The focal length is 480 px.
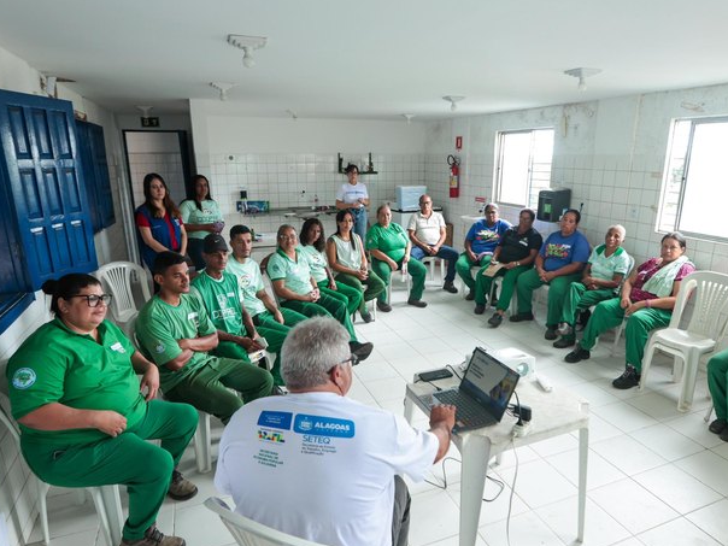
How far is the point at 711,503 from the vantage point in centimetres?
222

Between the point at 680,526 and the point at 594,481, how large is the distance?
16.3 inches

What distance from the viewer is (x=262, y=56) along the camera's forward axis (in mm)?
3000

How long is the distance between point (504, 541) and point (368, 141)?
656cm

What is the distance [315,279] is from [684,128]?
3.41m

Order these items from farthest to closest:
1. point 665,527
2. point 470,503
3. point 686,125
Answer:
point 686,125 → point 665,527 → point 470,503

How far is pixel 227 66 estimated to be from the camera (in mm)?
3451

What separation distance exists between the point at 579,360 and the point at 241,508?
3352mm

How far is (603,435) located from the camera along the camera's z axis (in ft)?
9.24

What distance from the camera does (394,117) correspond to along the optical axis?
7191 millimetres

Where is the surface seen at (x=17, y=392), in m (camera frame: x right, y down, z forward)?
(-1.23, 0.43, 1.79)

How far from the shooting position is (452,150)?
7377mm

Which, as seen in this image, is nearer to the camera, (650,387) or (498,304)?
(650,387)

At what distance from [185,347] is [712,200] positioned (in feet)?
13.5

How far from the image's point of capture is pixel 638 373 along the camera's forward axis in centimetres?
344

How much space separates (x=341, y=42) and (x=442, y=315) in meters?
3.15

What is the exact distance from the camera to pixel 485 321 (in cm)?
487

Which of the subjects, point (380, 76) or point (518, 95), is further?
point (518, 95)

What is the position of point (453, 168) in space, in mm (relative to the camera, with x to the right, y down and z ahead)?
(1382, -1594, 7236)

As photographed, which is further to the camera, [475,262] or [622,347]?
[475,262]

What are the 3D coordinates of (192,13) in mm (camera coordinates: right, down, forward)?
(-725, -1103, 2126)

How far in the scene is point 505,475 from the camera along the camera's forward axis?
8.14 ft

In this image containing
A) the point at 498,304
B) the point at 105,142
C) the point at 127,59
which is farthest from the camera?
the point at 105,142
